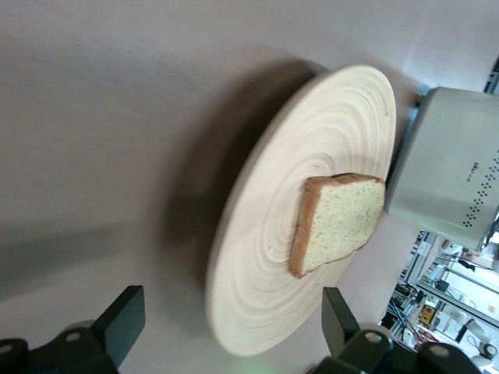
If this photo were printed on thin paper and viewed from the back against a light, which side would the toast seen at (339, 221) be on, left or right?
Left
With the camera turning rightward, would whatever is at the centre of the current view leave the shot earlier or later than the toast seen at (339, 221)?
Earlier
